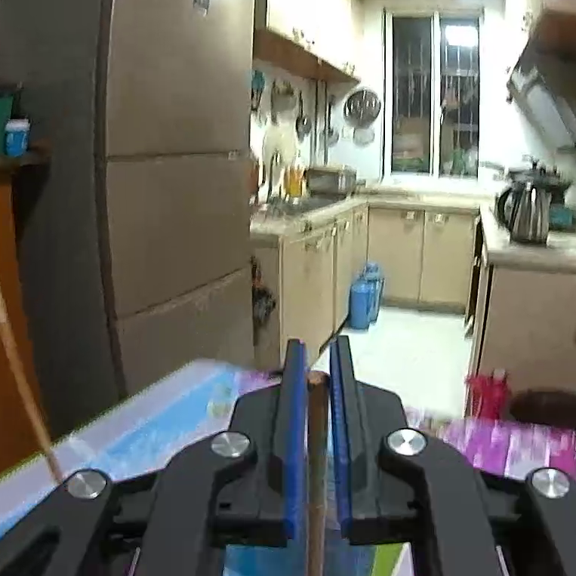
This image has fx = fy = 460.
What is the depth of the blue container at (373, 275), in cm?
310.0
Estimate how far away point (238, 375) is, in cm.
79.6
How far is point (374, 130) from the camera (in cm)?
350.6
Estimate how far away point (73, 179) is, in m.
0.927
